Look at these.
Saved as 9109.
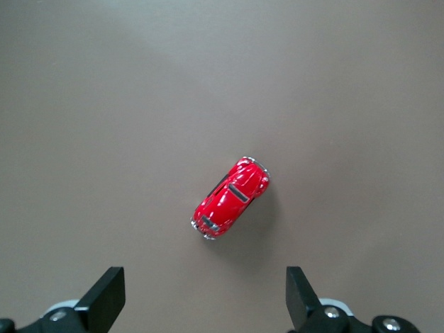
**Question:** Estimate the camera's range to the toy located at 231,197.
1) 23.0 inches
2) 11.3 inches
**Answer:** 2) 11.3 inches

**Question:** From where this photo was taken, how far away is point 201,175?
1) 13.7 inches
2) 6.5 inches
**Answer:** 1) 13.7 inches

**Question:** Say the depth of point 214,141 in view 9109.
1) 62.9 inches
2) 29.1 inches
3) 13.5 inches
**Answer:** 3) 13.5 inches

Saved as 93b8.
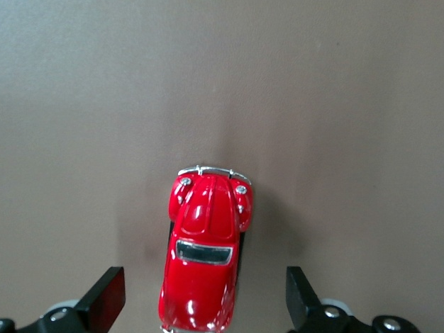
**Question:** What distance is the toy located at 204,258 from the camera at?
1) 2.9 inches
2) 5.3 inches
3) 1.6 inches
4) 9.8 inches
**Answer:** 2) 5.3 inches

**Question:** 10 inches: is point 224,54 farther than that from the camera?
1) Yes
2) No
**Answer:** 2) No

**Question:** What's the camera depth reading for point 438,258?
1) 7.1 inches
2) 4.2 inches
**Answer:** 1) 7.1 inches

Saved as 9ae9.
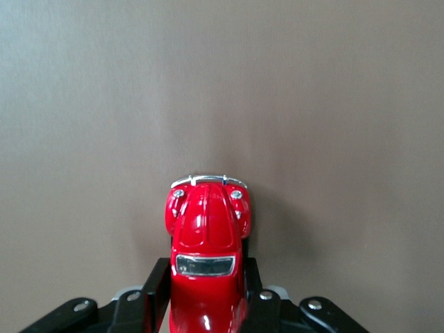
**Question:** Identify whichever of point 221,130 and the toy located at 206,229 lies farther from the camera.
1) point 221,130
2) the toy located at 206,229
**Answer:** 1) point 221,130

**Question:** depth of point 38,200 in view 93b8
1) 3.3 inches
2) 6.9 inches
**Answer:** 2) 6.9 inches

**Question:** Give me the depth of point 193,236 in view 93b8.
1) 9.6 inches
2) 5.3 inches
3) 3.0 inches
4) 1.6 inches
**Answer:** 2) 5.3 inches

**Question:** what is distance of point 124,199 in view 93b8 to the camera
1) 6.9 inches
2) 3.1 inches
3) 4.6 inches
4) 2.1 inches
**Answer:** 1) 6.9 inches

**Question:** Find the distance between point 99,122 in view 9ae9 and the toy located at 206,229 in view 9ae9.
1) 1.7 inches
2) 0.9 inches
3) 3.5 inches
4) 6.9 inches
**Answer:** 3) 3.5 inches

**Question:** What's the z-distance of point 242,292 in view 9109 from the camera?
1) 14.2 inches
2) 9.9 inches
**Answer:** 1) 14.2 inches

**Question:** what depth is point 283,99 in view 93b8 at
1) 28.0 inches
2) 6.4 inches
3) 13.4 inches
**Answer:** 2) 6.4 inches

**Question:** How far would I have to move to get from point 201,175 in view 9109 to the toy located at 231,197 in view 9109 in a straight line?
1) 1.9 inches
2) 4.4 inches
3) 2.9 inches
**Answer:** 3) 2.9 inches

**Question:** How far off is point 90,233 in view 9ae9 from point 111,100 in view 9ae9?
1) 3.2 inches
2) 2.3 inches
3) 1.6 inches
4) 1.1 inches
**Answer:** 1) 3.2 inches

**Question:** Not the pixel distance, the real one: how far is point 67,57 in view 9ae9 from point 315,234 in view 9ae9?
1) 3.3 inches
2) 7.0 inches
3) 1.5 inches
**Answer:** 2) 7.0 inches

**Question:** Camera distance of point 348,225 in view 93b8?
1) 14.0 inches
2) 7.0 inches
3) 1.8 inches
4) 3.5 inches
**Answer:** 2) 7.0 inches

